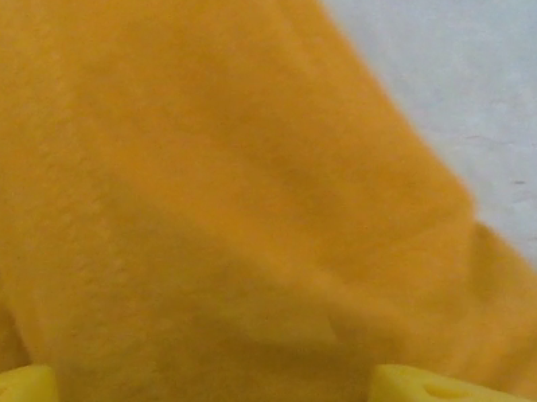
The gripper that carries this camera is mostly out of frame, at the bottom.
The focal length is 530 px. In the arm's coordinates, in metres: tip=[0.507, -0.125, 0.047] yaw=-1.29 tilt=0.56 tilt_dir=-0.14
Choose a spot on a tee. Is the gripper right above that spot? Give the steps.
Tee: pixel (163, 206)
Where the gripper would land: (203, 380)
Error right in the image ≈ -0.008 m
Error up in the image ≈ 0.034 m
Image right, in the arm's axes = (cos(yaw), sin(yaw)) = (cos(-1.29), sin(-1.29)) = (0.277, -0.961)
Image up, in the arm's axes = (-sin(yaw), cos(yaw)) = (0.961, 0.277)
Move = error right * image right + error up * image up = -0.008 * (0.277, -0.961) + 0.034 * (0.961, 0.277) = (0.030, 0.017) m
Target = tip + move = (0.507, -0.125) + (0.030, 0.017) = (0.537, -0.108) m
Length of the move = sqrt(0.030^2 + 0.017^2) = 0.034 m
Lined up (within 0.02 m)? 0.034 >= 0.02, so no
